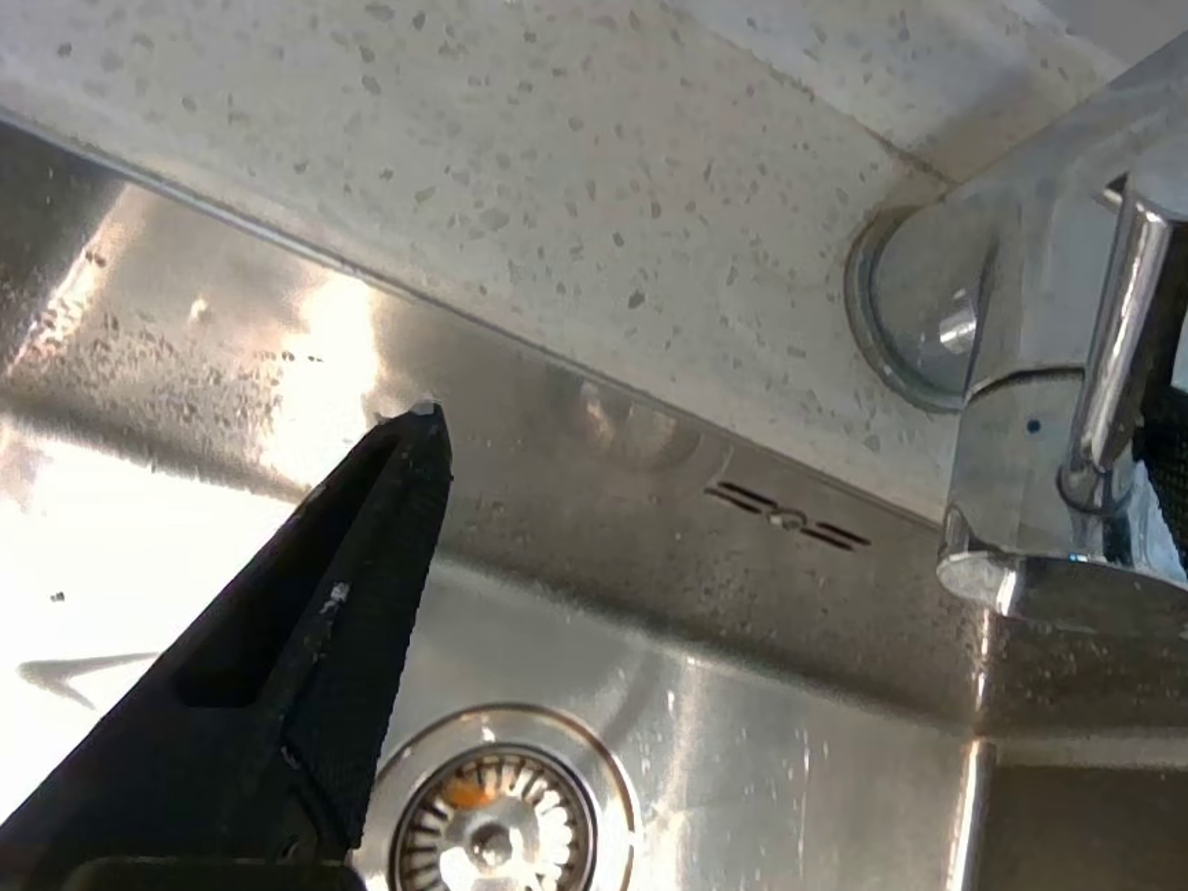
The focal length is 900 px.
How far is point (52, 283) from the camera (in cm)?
21.4
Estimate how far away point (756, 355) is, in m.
0.207
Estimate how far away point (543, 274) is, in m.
0.188
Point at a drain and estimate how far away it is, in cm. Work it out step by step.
Position in the image: (494, 838)
Opposite edges: (393, 843), (593, 843)
Apparent size = 593 - 393 = 200 px
Real size ≈ 8.3 cm
Distance from the camera = focal length × real size / apparent size = 900 × 8.3 / 200 = 37.4 cm
